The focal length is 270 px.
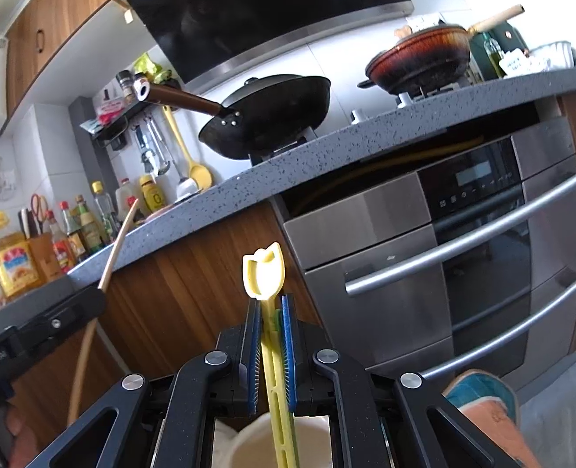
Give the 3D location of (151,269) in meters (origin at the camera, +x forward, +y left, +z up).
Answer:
(0.413, 0.230, -0.060)

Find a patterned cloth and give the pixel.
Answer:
[487,405]

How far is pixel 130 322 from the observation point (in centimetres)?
45.3

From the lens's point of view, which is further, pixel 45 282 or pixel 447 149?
pixel 45 282

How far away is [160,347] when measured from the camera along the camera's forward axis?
457mm

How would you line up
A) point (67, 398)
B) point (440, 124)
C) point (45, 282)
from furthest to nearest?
point (45, 282), point (67, 398), point (440, 124)

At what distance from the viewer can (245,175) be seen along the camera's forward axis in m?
0.332

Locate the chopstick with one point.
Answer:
(116,249)

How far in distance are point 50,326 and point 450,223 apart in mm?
445

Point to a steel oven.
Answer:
[469,256]

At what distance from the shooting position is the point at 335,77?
810 millimetres

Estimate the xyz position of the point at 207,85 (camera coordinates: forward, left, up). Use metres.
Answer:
(0.825, 0.278, 0.527)

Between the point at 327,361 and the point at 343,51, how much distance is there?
998 mm

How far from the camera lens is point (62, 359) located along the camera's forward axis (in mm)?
346

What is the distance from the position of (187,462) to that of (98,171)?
3.889 feet

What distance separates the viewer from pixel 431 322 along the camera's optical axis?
381 mm

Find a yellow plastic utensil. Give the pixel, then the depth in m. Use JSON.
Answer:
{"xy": [264, 271], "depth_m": 0.125}

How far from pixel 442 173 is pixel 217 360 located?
370mm

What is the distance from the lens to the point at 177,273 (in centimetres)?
40.8

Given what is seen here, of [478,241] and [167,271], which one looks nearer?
[478,241]

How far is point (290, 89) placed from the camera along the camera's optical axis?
1.657 feet
